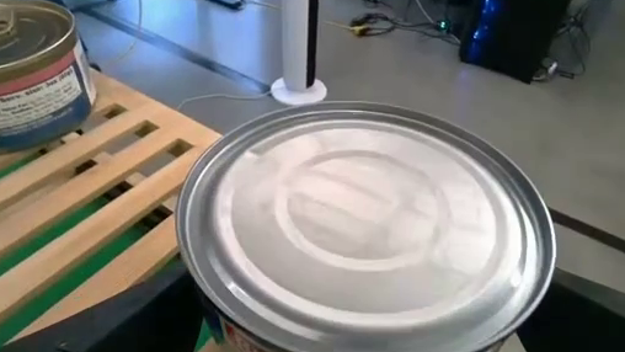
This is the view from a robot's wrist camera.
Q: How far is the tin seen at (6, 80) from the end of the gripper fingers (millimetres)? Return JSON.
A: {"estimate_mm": 177}
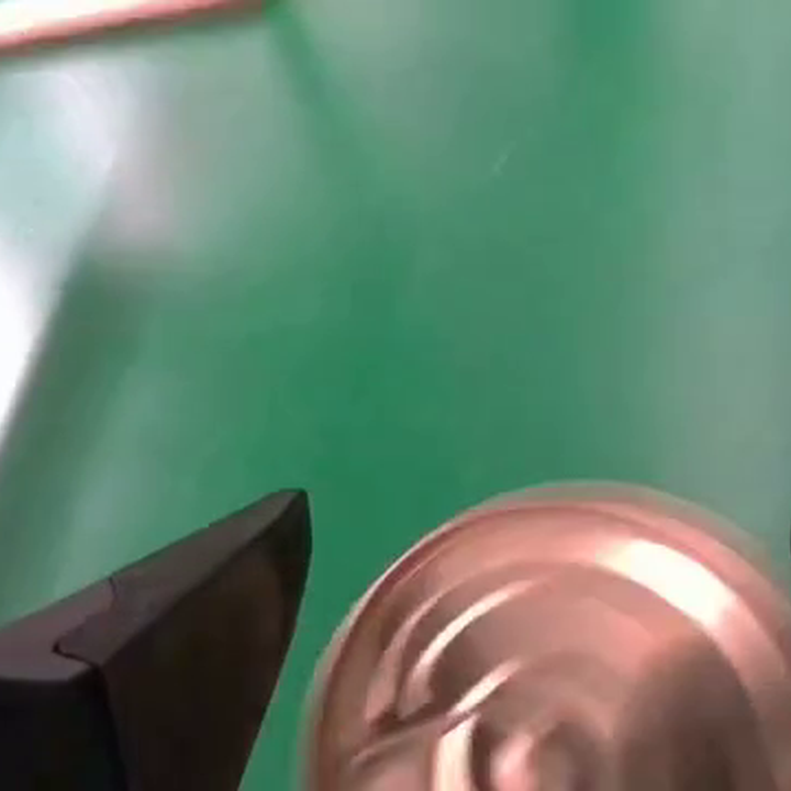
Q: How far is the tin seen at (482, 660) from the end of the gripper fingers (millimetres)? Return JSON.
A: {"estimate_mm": 23}
